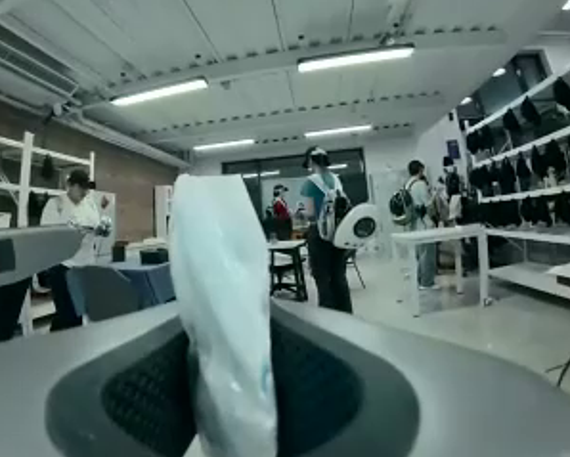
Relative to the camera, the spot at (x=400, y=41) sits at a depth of 2.61 metres.
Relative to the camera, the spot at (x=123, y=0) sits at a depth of 1.60 metres.
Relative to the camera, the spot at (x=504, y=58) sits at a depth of 3.03 metres.
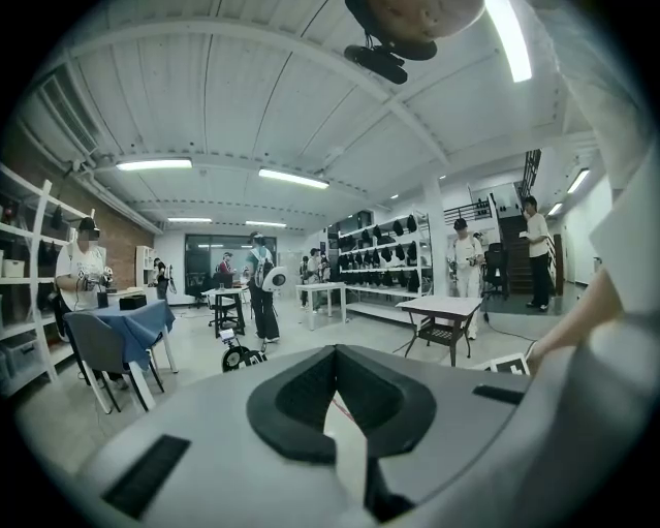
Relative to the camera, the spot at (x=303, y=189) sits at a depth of 3.19 metres.
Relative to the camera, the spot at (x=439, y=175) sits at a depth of 2.07 metres.
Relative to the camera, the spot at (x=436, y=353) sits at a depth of 1.46 metres.
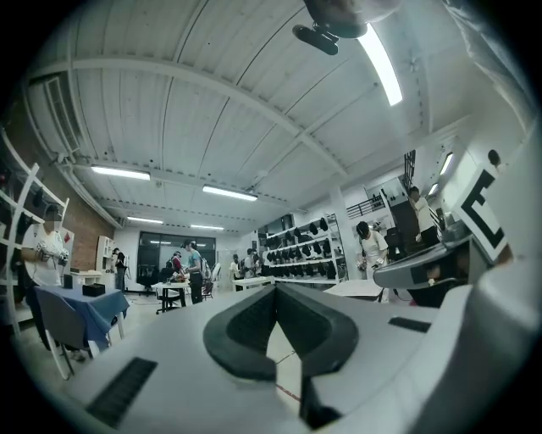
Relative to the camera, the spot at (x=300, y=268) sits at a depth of 2.68 metres.
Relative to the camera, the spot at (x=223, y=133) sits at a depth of 1.58 metres.
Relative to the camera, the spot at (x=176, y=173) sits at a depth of 2.08 metres.
